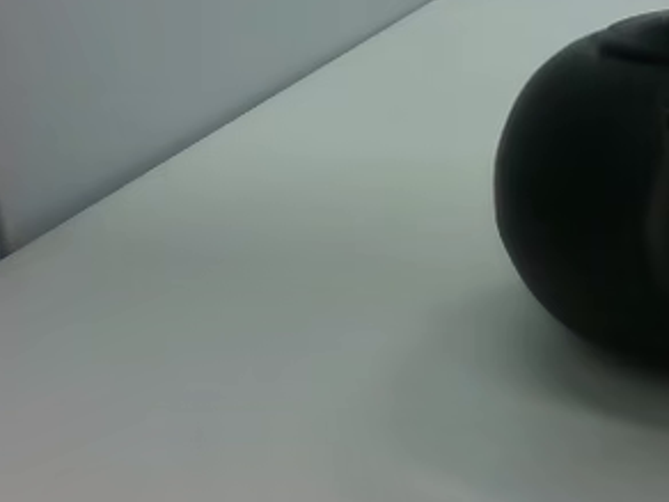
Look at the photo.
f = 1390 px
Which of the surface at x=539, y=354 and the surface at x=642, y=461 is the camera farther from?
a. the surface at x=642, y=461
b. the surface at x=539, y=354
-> b
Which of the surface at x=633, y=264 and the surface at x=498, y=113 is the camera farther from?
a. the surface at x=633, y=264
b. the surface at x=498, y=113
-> b
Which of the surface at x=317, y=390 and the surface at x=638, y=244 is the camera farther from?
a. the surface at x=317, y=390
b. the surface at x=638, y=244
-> a
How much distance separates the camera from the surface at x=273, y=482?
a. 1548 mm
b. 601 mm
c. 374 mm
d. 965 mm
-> c
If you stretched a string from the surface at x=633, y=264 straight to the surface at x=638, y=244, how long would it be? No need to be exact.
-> 6 mm
